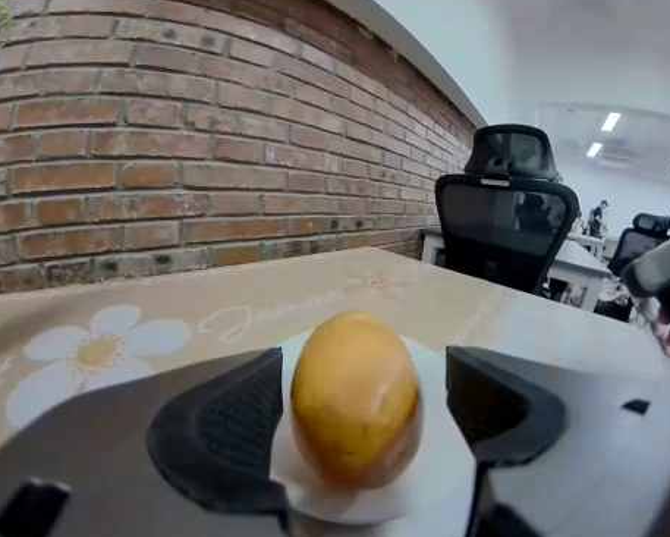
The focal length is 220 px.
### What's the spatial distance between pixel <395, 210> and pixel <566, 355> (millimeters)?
776 mm

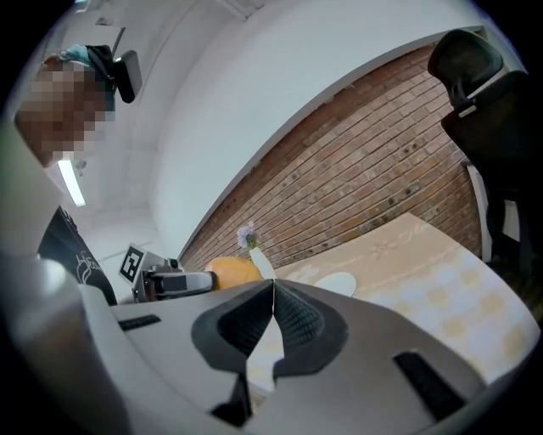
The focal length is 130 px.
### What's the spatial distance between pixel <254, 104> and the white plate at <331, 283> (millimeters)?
1008 mm

